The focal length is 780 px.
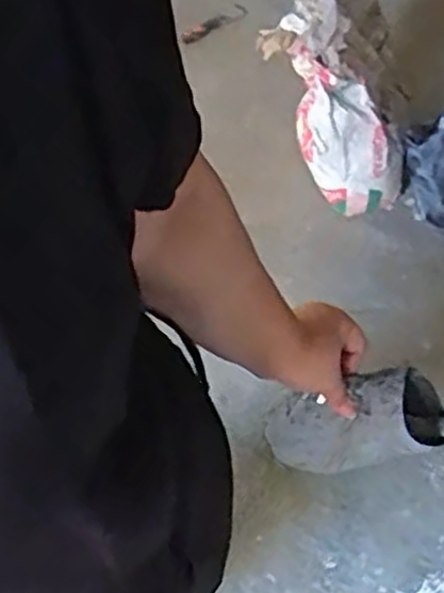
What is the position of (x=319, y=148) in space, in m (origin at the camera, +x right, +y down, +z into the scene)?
(0.212, -0.321, 1.732)

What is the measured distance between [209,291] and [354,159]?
49.34 inches

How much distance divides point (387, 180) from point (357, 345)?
3.618 feet

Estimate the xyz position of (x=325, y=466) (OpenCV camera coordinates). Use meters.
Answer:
(0.099, 0.165, 0.759)

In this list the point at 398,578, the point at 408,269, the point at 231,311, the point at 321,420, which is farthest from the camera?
the point at 408,269

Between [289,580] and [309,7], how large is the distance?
1.088 metres

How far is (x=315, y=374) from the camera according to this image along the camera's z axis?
64.6 cm

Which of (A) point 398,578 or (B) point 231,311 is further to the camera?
(A) point 398,578

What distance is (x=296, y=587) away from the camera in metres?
1.342

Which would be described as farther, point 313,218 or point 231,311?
point 313,218

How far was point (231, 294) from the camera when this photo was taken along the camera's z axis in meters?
0.527

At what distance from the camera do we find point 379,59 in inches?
69.86

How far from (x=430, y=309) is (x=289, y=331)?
1.165m

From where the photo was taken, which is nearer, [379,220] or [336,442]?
[336,442]

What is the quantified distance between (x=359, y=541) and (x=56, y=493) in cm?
124.3

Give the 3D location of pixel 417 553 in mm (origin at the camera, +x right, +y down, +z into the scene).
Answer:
(338, 445, 1369)

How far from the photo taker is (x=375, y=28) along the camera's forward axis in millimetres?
1725

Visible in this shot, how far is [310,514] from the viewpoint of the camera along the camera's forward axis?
141.0 centimetres

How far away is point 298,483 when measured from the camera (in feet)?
4.704

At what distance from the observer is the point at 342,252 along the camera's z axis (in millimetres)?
1767

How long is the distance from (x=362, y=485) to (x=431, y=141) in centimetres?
75.1

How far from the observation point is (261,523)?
4.594 ft

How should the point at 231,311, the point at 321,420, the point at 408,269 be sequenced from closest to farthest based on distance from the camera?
the point at 231,311, the point at 321,420, the point at 408,269
